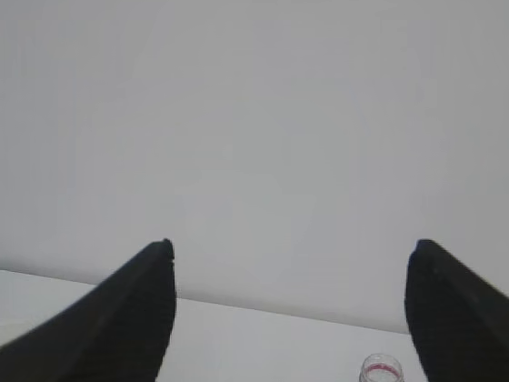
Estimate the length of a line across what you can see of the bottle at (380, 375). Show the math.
Actual span ≈ 3.1 cm
Edges: (359, 375), (403, 375)
Span in pixels = 403 - 359 = 44 px
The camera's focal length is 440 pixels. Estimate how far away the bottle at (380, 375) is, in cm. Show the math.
Depth = focal length × actual span / span in pixels = 440 × 3.1 / 44 = 31.0 cm
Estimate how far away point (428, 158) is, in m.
0.53
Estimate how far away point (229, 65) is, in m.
0.56
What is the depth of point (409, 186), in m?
0.55
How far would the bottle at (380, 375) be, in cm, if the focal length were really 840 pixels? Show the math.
Depth = focal length × actual span / span in pixels = 840 × 3.1 / 44 = 59.2 cm
